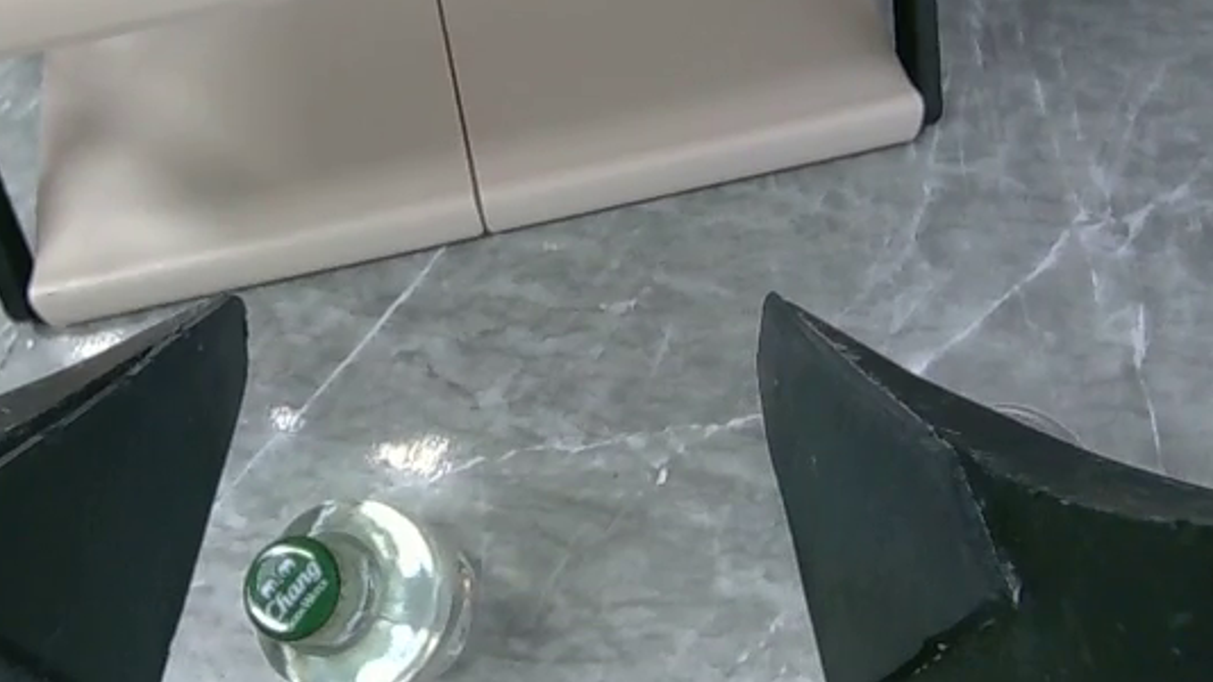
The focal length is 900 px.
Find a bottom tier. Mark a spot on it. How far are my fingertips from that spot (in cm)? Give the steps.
Where the fingertips would meet: at (496, 320), depth ≈ 14.9 cm
Bottom tier: at (230, 151), depth ≈ 47.2 cm
Ahead = object depth - fingertip depth = 47.2 - 14.9 = 32.3 cm
Right of the fingertips ≈ -15.2 cm
Down from the fingertips ≈ -4.9 cm
Total distance = √(ahead² + right² + down²) = √(32.3² + (-15.2)² + (-4.9)²) = 36.0 cm
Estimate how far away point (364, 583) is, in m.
0.258
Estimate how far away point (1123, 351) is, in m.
0.415
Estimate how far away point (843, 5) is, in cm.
47.7
